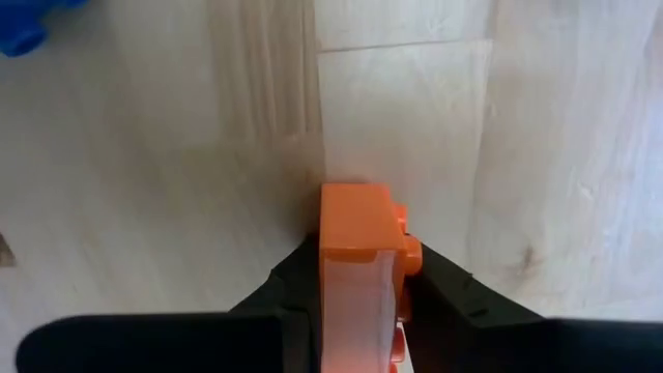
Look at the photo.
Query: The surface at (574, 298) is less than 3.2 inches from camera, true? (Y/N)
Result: N
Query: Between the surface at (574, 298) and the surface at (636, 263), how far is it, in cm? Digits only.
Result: 2.4
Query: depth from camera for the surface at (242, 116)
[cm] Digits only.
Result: 7.4
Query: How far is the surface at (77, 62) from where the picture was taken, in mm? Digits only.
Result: 65
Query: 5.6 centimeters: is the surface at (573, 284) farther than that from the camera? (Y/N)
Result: Y
